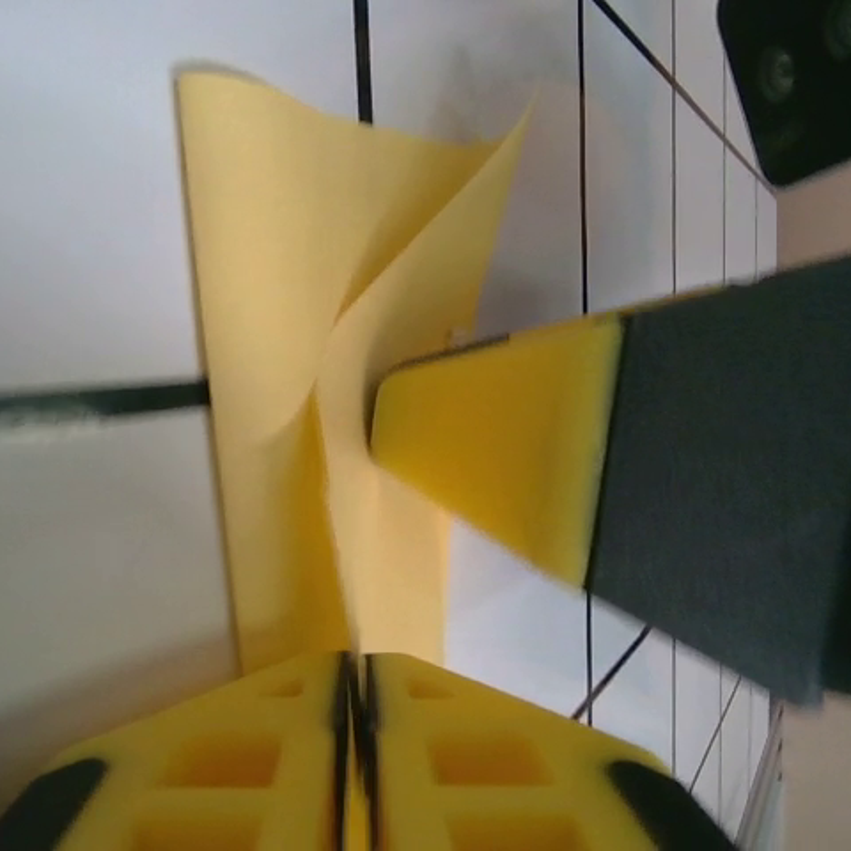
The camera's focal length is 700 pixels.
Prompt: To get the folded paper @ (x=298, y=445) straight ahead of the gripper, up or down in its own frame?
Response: up

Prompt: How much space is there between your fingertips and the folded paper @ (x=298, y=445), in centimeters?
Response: 3.4 centimeters

